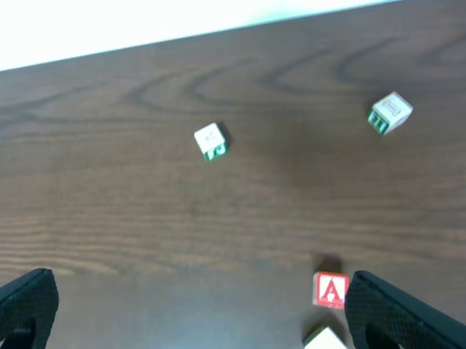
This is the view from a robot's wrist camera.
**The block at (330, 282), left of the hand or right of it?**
Right.

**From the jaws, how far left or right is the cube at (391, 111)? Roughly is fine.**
Right: 9in.

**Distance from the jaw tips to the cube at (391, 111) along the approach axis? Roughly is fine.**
11in.

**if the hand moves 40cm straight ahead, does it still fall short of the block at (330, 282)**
No.

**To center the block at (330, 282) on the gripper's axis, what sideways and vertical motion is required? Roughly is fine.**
Right: 5in, then down: 6in.

